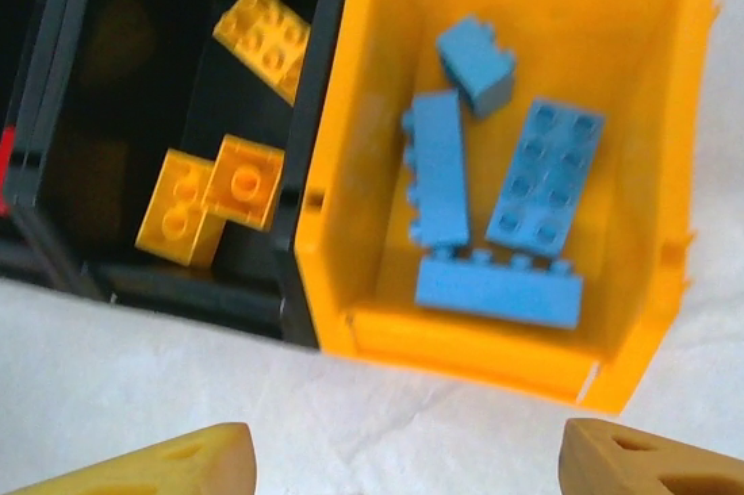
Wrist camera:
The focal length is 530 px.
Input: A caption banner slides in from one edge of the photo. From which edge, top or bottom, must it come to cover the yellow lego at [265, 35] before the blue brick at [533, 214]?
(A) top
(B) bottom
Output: A
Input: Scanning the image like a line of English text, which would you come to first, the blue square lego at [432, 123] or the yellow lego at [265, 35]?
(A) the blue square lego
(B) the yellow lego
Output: B
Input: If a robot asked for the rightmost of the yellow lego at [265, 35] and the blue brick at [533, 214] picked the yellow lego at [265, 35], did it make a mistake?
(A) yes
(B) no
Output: A
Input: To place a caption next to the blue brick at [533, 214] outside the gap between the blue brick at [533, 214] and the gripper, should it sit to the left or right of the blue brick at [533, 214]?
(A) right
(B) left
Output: A
